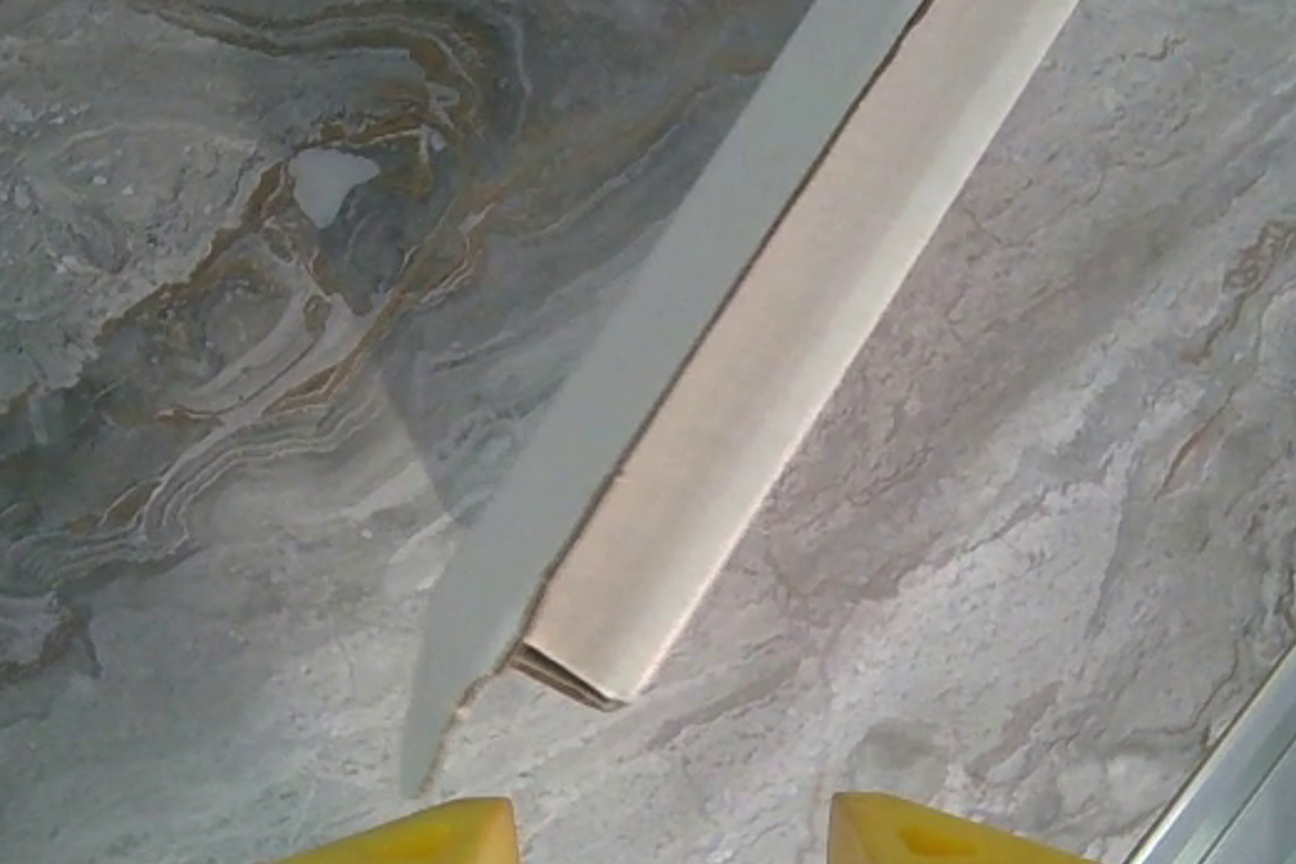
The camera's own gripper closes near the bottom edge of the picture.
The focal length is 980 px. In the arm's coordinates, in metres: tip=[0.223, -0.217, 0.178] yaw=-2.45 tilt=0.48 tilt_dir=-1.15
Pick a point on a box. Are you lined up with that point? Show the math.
Box: pixel (770, 309)
Going straight down, the gripper lands at: (579, 628)
Offset right in the image ≈ 0.017 m
Offset up in the image ≈ 0.058 m
Image right, in the arm's axes = (cos(yaw), sin(yaw)) = (cos(-2.45), sin(-2.45)) = (-0.770, -0.638)
Image up, in the arm's axes = (-sin(yaw), cos(yaw)) = (0.638, -0.770)
Move = offset right · image right + offset up · image up = 0.017 · (-0.770, -0.638) + 0.058 · (0.638, -0.770) = (0.024, -0.056) m
New position = tip + move = (0.223, -0.217) + (0.024, -0.056) = (0.247, -0.273) m
Distance to move = √(0.024² + (-0.056)²) = 0.061 m
Lined up (within 0.02 m)? 0.061 ≥ 0.02, so no
